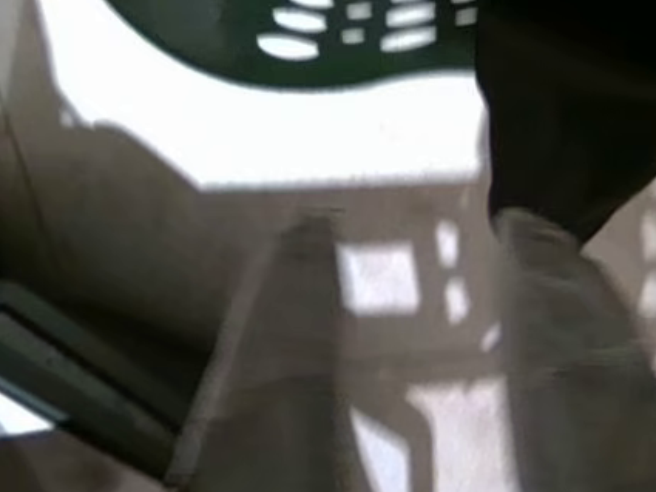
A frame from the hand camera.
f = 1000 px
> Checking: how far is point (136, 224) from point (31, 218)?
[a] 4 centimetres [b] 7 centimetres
b
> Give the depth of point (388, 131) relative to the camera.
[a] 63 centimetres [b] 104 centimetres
a
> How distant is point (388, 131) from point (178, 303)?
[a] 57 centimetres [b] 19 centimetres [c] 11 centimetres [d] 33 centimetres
b
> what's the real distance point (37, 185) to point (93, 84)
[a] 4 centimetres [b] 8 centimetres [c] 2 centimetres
b
